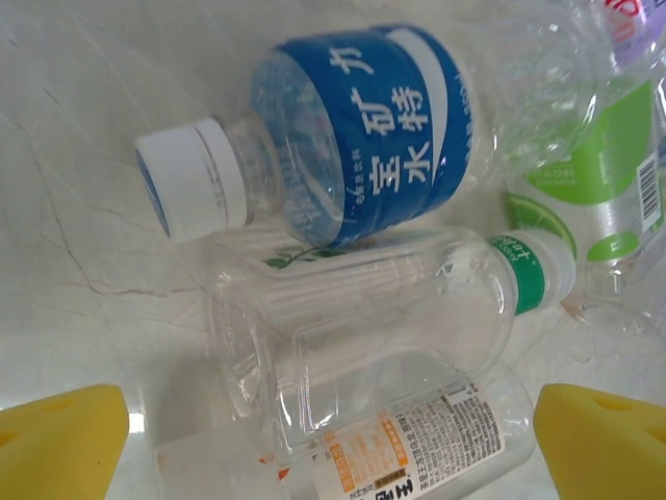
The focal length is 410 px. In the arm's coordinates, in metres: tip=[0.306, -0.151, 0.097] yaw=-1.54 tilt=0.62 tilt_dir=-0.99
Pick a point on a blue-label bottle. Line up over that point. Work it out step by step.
Blue-label bottle: at (355, 135)
Where the gripper would land: (279, 363)
Gap right in the image ≈ 0.015 m
Gap up in the image ≈ 0.062 m
Image right, in the arm's axes = (cos(yaw), sin(yaw)) = (cos(-1.54), sin(-1.54)) = (0.031, -1.000)
Image up, in the arm's axes = (-sin(yaw), cos(yaw)) = (1.000, 0.031)
Move = gap right · image right + gap up · image up = 0.015 · (0.031, -1.000) + 0.062 · (1.000, 0.031) = (0.062, -0.013) m
Target = tip + move = (0.306, -0.151) + (0.062, -0.013) = (0.368, -0.164) m
Length of the move = √(0.062² + (-0.013)²) = 0.063 m
Lined up to begin with (within 0.02 m)? 0.063 ≥ 0.02, so no
